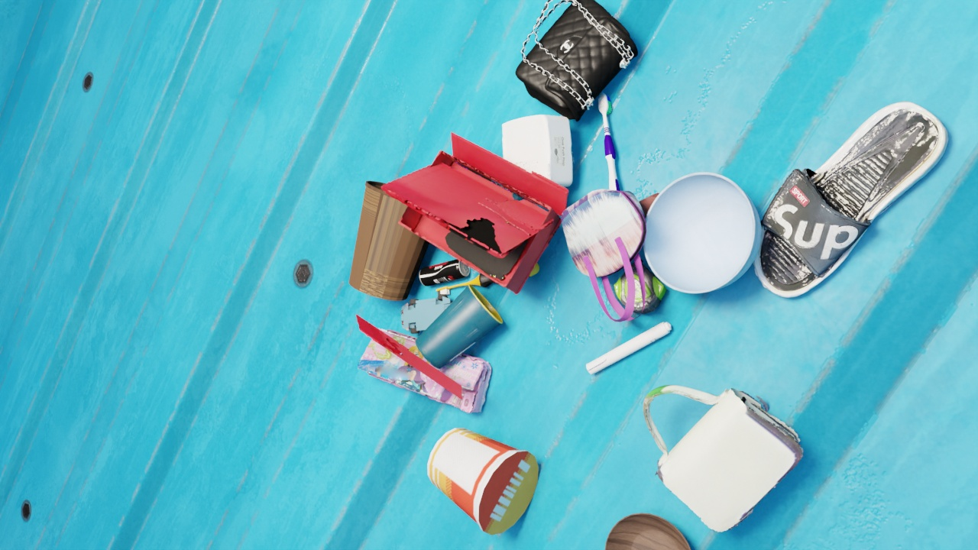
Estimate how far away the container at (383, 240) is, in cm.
114.6
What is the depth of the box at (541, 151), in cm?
104.4
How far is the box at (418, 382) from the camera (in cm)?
112.2
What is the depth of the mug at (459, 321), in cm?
106.7
